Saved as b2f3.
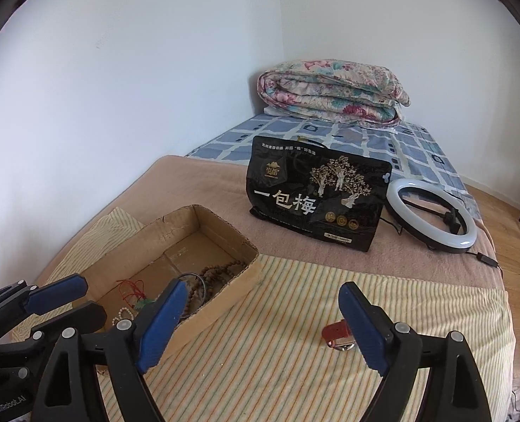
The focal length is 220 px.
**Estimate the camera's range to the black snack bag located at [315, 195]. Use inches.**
Roughly 13.5 in

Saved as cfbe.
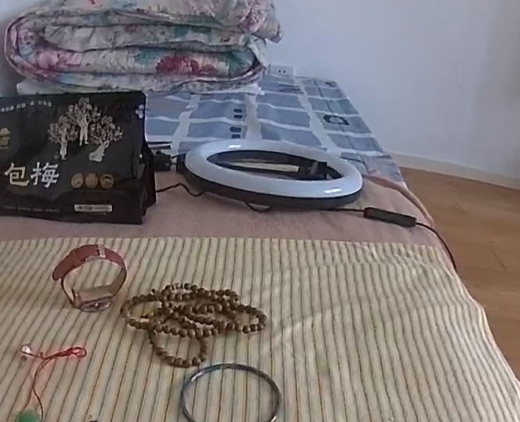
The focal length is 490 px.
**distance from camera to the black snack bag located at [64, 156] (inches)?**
Roughly 21.6 in

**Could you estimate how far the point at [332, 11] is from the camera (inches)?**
Roughly 64.6 in

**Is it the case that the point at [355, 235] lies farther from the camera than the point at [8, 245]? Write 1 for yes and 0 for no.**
1

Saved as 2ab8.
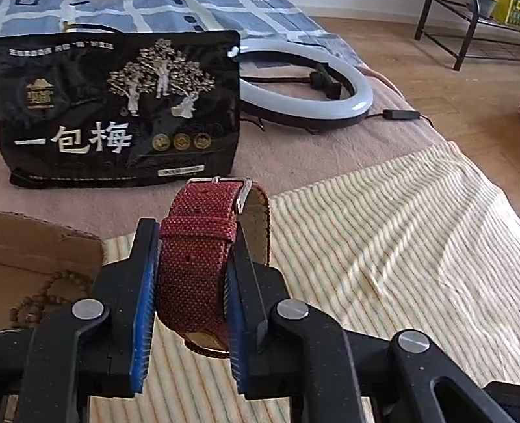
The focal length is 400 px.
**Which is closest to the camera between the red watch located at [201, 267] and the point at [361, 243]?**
The red watch located at [201, 267]

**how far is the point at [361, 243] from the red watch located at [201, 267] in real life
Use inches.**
Roughly 12.2 in

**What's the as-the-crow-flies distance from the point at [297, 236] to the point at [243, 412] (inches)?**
Roughly 6.9 in

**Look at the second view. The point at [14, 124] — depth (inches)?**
Roughly 21.4 in

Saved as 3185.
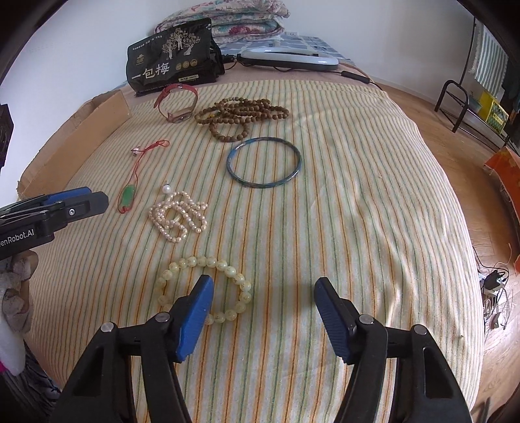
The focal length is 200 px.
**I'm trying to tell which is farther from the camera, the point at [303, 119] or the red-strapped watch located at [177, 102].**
The red-strapped watch located at [177, 102]

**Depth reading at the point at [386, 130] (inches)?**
Roughly 8.2 in

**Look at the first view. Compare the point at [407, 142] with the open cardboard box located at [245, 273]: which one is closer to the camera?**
The open cardboard box located at [245, 273]

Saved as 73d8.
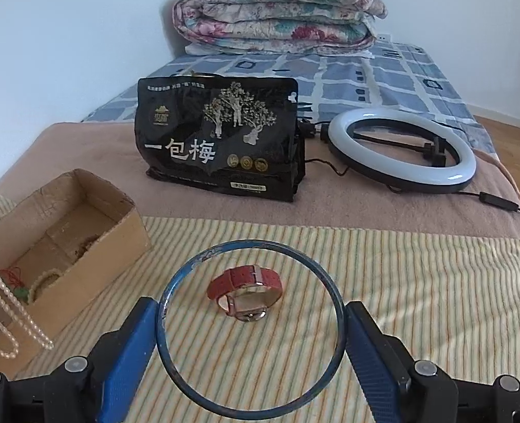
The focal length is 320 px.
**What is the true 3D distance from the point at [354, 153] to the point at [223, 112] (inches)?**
Roughly 7.3 in

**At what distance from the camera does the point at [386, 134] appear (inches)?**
Roughly 20.5 in

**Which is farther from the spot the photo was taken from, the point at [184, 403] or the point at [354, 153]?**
The point at [354, 153]

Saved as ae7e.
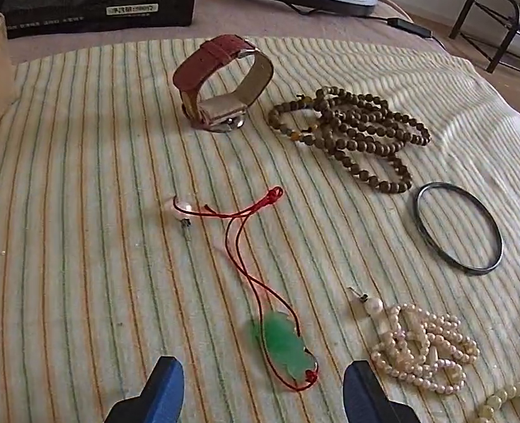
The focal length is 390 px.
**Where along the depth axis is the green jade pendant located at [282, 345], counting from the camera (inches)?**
Roughly 6.0 in

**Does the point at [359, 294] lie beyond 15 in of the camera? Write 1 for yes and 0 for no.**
0

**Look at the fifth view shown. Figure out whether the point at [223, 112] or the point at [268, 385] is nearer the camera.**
The point at [268, 385]

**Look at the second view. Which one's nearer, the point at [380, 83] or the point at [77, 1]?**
The point at [77, 1]

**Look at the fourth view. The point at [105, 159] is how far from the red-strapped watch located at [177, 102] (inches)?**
Roughly 6.0 in

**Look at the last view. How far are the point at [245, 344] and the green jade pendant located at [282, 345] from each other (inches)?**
Roughly 0.6 in

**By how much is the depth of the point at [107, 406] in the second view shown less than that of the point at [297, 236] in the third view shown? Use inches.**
3.1 in

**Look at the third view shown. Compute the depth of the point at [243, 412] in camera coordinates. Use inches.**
Roughly 10.4 in

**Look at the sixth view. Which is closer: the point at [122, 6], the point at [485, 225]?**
The point at [485, 225]

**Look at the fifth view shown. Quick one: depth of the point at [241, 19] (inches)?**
Roughly 38.1 in

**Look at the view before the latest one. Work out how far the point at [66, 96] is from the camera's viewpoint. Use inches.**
Roughly 26.6 in

